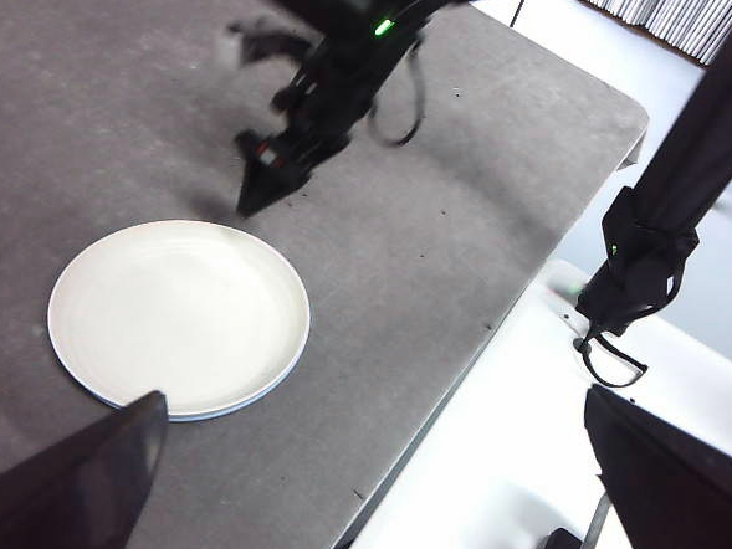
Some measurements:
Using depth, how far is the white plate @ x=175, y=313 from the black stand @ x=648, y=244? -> 0.437 m
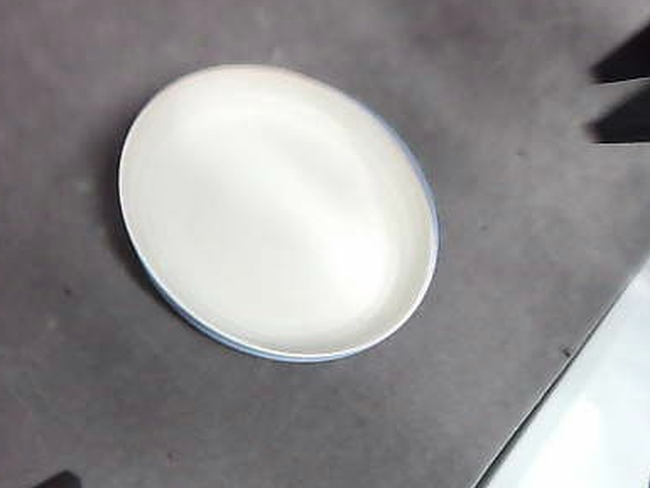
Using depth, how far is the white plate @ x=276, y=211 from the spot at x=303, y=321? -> 0.078 m
